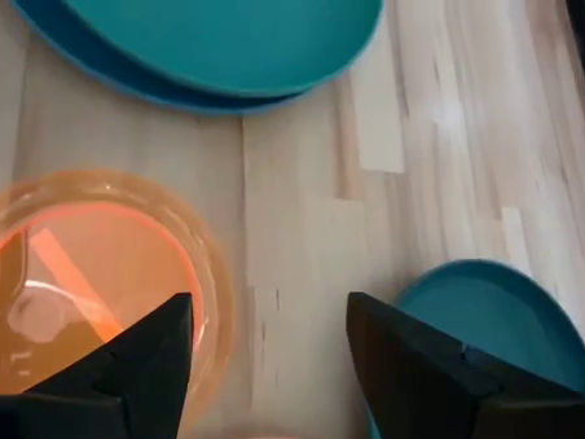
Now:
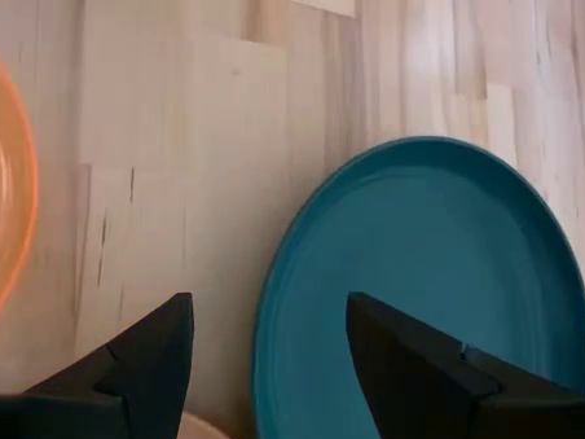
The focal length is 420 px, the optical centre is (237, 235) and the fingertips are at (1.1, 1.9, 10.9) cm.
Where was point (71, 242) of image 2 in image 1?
[246, 339]
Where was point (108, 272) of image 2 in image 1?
[267, 359]
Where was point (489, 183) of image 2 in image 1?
[510, 286]
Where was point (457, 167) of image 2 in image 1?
[486, 276]
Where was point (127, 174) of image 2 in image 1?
[274, 293]
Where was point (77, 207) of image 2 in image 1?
[247, 315]
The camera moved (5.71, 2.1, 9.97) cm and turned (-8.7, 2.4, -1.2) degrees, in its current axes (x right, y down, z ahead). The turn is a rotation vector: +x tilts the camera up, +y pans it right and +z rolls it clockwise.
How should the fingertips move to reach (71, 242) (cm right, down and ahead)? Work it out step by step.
Same point in image 1: (246, 339)
Lens distortion: small
Corrected for the turn = (246, 339) rotated by (8.7, -2.4, 1.2) degrees = (227, 273)
Disparity in x = 227 - 71 = 156 px
Pixels from centre = 227 - 237 = -10 px
Depth = (focal length × move right - pixels from centre × move ahead) / disparity = (420 × 5.71 - (-10) × 9.97) / 156 = (2398.2 - (-99.7)) / 156 = 2497.9 / 156 = 16.0 cm
Right of the camera = (x - centre x) × depth / focal length = (71 - 237) × 16.0 / 420 = -6.3 cm
Down from the camera = (y - centre y) × depth / focal length = (242 - 235) × 16.0 / 420 = 0.3 cm
Offset = (right, down, depth) - fingertips = (-6.3, 0.3, 16.0) - (1.1, 1.9, 10.9) = (-7.4, -1.6, 5.1) cm
Would the fingertips close on that exact spot? no
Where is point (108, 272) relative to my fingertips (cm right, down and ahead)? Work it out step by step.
Same point in image 1: (267, 359)
Lens distortion: small
Corrected for the turn = (267, 359) rotated by (8.7, -2.4, 1.2) degrees = (247, 292)
Disparity in x = 247 - 108 = 139 px
Pixels from centre = 247 - 237 = 10 px
Depth = (focal length × move right - pixels from centre × move ahead) / disparity = (420 × 5.71 - 10 × 9.97) / 139 = (2398.2 - 99.7) / 139 = 2298.5 / 139 = 16.5 cm
Right of the camera = (x - centre x) × depth / focal length = (108 - 237) × 16.5 / 420 = -5.1 cm
Down from the camera = (y - centre y) × depth / focal length = (272 - 235) × 16.5 / 420 = 1.5 cm
Offset = (right, down, depth) - fingertips = (-5.1, 1.5, 16.5) - (1.1, 1.9, 10.9) = (-6.2, -0.4, 5.6) cm
Would the fingertips close on that exact spot? no
